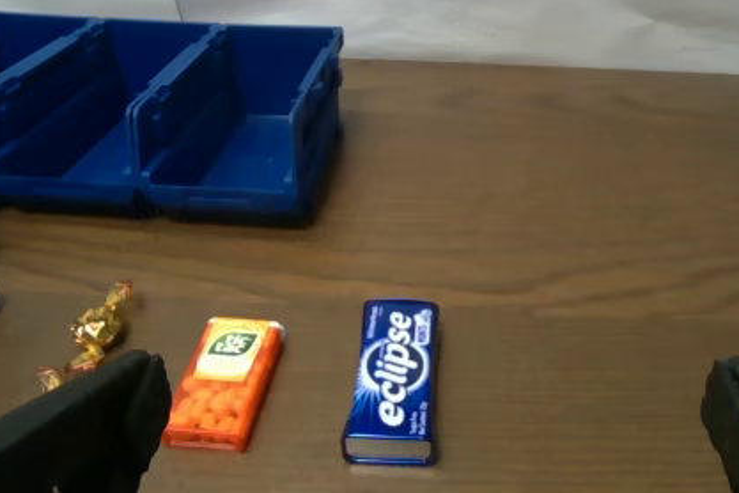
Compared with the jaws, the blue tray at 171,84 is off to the left.
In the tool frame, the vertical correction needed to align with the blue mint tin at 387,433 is 0.134 m down.
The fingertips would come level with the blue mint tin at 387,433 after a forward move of 0.088 m.
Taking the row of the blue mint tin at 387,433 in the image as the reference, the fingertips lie above it.
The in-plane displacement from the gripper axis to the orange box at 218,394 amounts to 0.103 m to the left and 0.135 m down.
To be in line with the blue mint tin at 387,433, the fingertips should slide 0.025 m to the left.
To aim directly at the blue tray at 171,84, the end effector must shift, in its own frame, down.
